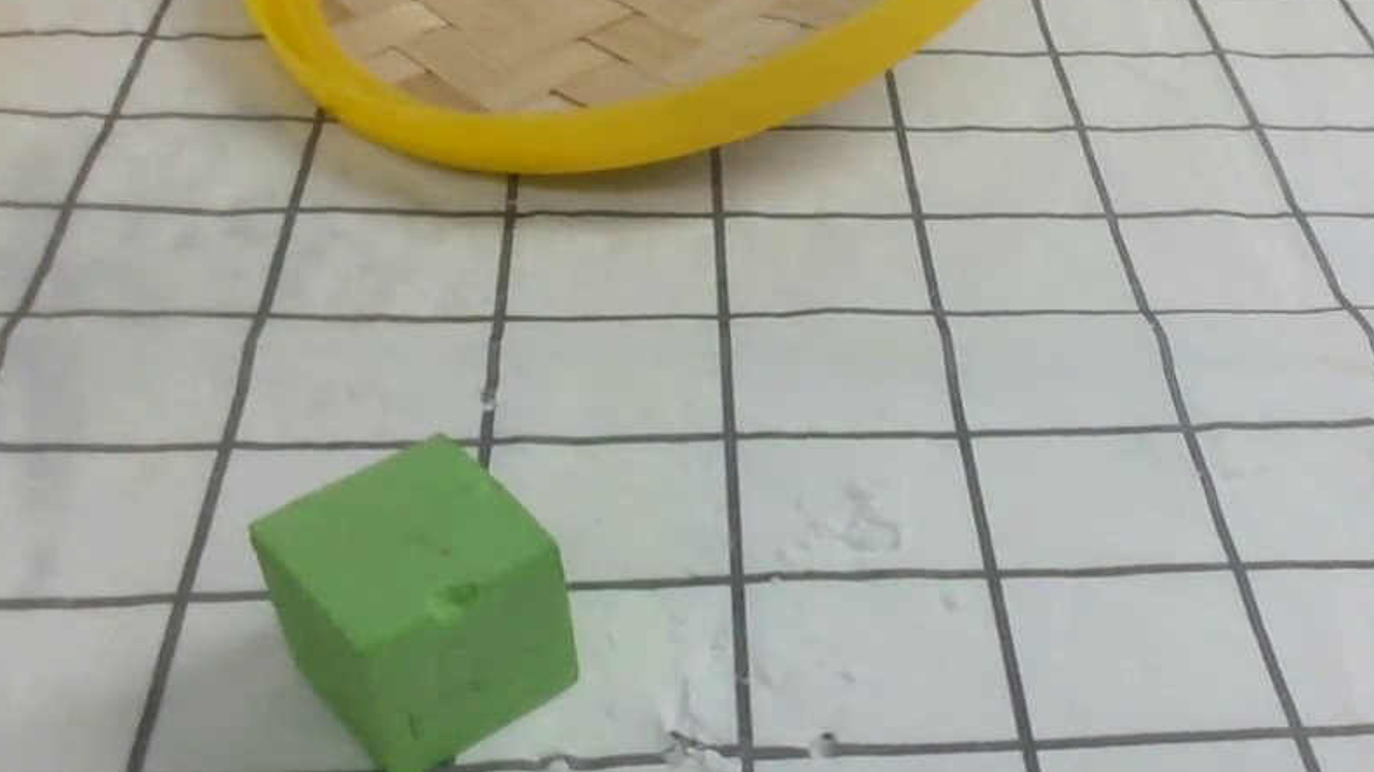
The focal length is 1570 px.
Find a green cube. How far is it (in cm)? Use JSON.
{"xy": [418, 602], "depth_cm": 22.9}
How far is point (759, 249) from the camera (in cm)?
35.7
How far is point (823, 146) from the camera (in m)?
0.39
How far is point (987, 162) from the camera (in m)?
0.39
